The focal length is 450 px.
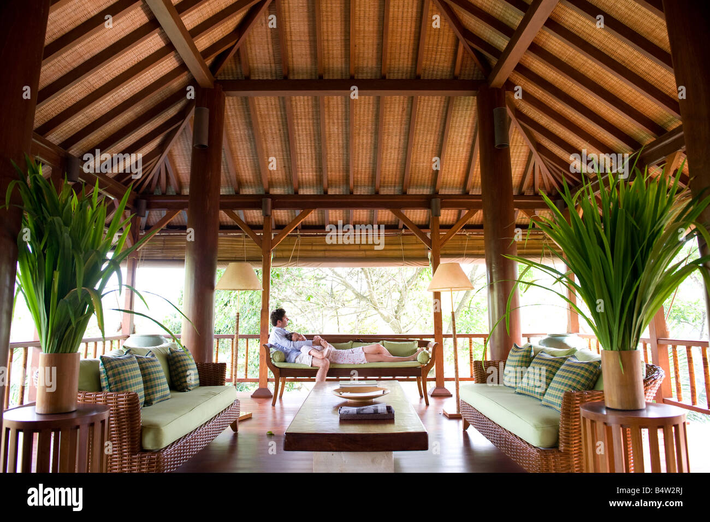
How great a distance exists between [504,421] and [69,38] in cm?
459

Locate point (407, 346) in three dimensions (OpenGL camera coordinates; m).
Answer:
(0.70, -1.13, -5.98)

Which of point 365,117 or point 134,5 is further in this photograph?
point 365,117

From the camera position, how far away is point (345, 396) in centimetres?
278

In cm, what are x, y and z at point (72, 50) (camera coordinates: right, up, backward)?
(-256, 192, -410)

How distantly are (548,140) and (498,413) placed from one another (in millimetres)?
4747

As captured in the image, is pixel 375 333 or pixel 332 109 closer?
pixel 332 109

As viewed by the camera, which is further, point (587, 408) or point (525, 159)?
point (525, 159)

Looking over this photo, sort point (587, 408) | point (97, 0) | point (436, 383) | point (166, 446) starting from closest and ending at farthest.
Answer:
point (587, 408)
point (166, 446)
point (97, 0)
point (436, 383)

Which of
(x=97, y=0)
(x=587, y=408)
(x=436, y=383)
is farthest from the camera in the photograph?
(x=436, y=383)

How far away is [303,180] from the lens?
7.12 m

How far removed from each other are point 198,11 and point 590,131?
4700 mm

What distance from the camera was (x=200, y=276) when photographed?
15.0ft

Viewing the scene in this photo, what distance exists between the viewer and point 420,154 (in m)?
6.87

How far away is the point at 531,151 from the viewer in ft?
22.1

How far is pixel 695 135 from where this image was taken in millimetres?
2020

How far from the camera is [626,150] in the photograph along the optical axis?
212 inches

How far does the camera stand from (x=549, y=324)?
13867 mm

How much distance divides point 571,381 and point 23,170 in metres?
2.95

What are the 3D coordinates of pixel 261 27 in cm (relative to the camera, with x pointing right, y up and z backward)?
(-109, 275, -530)

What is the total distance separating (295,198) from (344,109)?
158 cm

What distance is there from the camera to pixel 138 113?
5512 mm

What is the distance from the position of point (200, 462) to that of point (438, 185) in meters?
5.37
